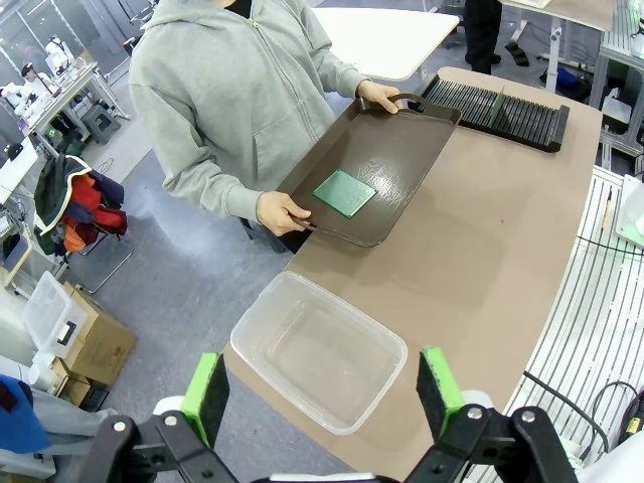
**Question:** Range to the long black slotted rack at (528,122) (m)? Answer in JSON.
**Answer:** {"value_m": 0.89}

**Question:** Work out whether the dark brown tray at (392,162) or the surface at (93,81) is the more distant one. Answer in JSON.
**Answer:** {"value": "surface at (93,81)"}

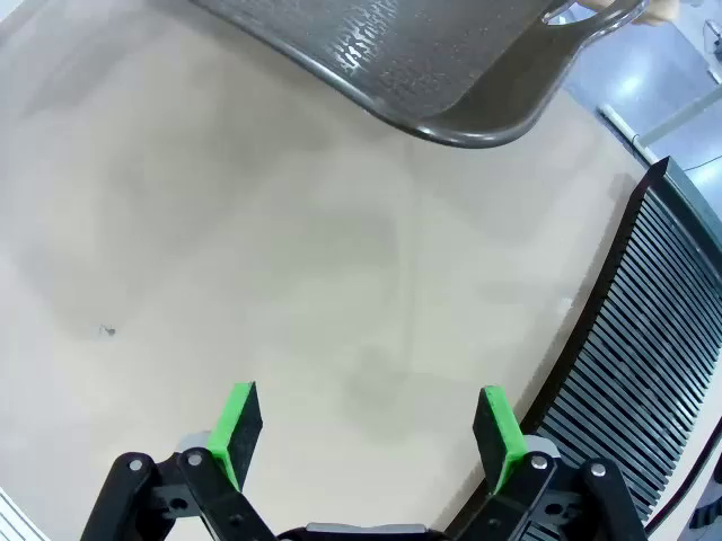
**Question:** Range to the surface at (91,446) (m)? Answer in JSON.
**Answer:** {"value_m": 0.22}

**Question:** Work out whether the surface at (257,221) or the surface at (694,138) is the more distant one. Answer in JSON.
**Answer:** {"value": "surface at (694,138)"}

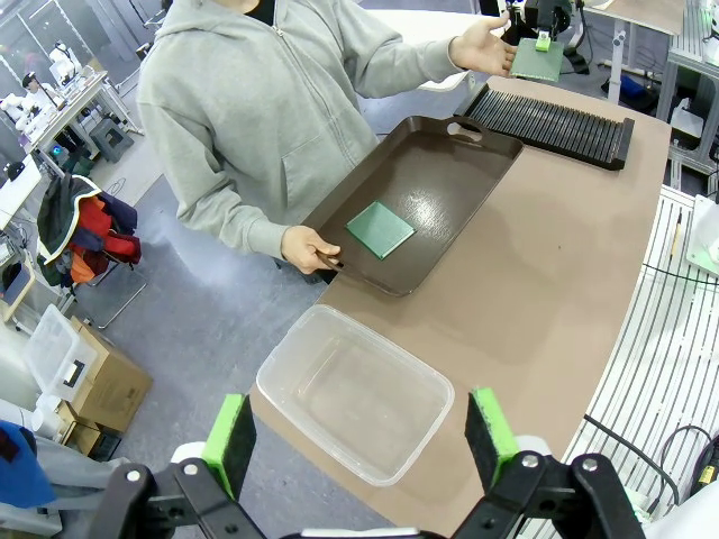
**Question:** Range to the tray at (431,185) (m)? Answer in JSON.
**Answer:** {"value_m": 0.78}

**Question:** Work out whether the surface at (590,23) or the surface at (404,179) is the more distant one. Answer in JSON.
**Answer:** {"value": "surface at (590,23)"}

